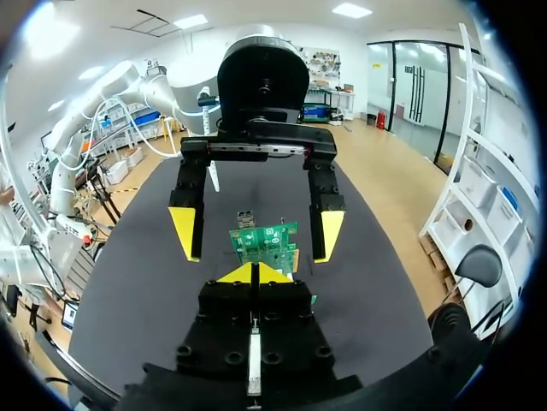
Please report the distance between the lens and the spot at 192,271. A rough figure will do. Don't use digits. twenty-nine centimetres
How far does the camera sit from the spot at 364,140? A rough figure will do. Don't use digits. two hundred sixty-eight centimetres
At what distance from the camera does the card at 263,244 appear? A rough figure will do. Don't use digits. eighteen centimetres
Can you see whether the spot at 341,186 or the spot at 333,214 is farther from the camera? the spot at 341,186
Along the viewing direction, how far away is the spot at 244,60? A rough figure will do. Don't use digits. nine centimetres
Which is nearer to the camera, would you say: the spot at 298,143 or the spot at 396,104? the spot at 298,143
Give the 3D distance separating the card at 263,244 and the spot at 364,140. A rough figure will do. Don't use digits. three hundred twenty-six centimetres
